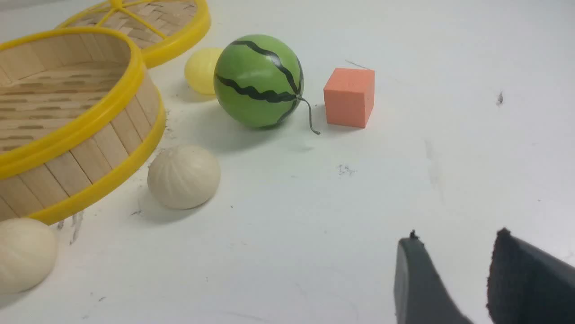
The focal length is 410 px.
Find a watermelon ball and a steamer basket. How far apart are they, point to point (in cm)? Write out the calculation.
Watermelon ball: at (258, 77), depth ≈ 31.8 cm
Steamer basket: at (106, 132), depth ≈ 31.7 cm
Difference across the image ≈ 12.5 cm
Depth difference = 31.8 - 31.7 = 0.1 cm
Total distance = √(difference across the image² + depth difference²) = √(12.5² + 0.1²) = 12.5 cm
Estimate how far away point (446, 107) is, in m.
0.352
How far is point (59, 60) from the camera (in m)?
0.446
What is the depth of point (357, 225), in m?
0.281
